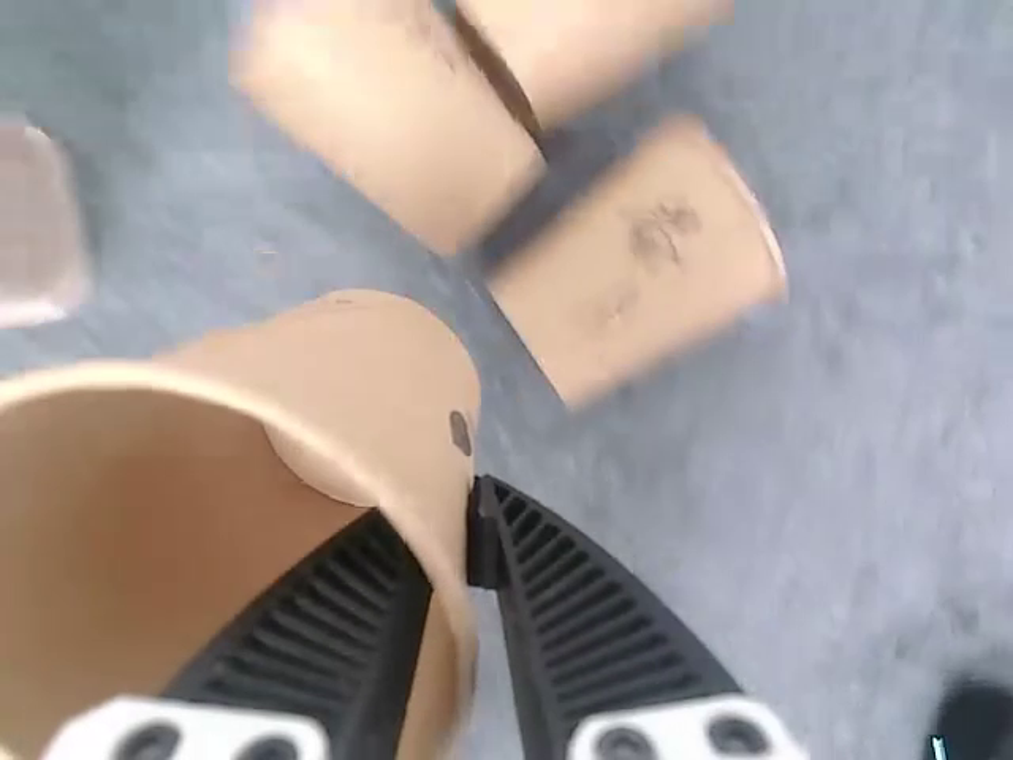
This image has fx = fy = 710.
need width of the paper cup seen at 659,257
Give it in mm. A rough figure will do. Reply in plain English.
Best guess: 88 millimeters.
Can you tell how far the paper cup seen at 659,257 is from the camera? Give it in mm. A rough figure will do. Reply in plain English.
Looks like 239 millimeters.
